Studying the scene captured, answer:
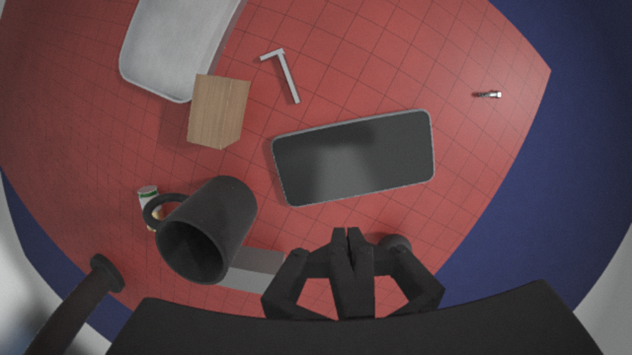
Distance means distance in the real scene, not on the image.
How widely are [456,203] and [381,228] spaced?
3.59 inches

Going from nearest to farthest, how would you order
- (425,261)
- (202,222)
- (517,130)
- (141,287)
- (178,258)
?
(202,222) < (178,258) < (517,130) < (425,261) < (141,287)

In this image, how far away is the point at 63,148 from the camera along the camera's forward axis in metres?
0.226

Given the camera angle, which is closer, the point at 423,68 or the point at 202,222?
the point at 202,222

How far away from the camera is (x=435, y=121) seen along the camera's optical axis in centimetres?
20.0

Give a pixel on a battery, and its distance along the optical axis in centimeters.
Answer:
(146,196), 21.6 centimeters

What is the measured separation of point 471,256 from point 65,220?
65.39 inches

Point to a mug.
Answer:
[211,214]

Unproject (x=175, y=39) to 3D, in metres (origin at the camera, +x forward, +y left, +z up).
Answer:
(0.177, 0.142, 0.139)

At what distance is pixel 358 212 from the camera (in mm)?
236

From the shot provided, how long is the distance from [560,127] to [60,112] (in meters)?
1.909

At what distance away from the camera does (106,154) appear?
8.89 inches

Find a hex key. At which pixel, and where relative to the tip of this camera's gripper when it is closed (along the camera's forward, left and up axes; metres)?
(285,71), offset (0.073, 0.041, 0.119)

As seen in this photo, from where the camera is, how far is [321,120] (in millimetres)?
206

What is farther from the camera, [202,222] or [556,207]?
[556,207]

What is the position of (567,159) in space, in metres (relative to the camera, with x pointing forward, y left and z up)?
(0.843, -1.558, 0.113)

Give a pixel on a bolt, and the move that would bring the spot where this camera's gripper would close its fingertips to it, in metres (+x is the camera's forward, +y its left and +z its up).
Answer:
[494,94], offset (0.067, -0.166, 0.113)

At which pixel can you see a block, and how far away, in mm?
(216, 110), 162 mm

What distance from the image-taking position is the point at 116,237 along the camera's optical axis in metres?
0.274

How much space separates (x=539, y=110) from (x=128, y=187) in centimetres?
154.0

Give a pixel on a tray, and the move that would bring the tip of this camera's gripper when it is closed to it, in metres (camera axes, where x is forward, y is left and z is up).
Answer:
(176, 43), offset (0.066, 0.155, 0.163)

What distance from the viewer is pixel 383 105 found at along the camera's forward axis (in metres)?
0.198

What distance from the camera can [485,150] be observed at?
206mm
